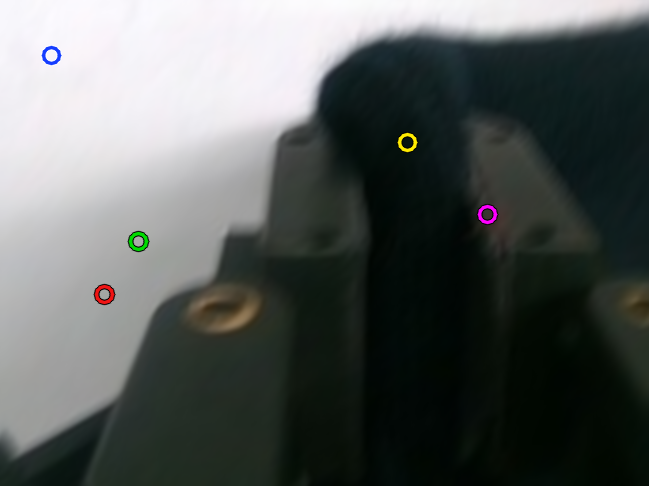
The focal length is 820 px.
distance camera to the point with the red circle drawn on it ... 121 millimetres
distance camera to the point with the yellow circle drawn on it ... 99 millimetres
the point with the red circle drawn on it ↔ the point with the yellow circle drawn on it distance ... 51 millimetres
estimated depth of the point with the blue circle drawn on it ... 140 millimetres
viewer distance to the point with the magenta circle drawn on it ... 90 millimetres
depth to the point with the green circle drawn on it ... 127 millimetres
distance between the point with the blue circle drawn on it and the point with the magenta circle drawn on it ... 87 millimetres
